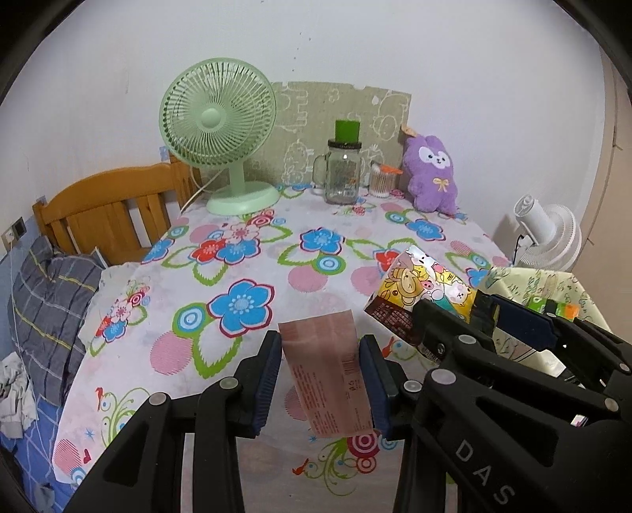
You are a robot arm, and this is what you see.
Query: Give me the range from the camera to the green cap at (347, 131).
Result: 17.0 in.
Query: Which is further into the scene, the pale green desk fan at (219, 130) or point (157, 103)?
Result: Point (157, 103).
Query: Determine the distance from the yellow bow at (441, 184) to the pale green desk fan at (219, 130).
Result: 19.1 in.
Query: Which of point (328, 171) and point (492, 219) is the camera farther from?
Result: Point (492, 219).
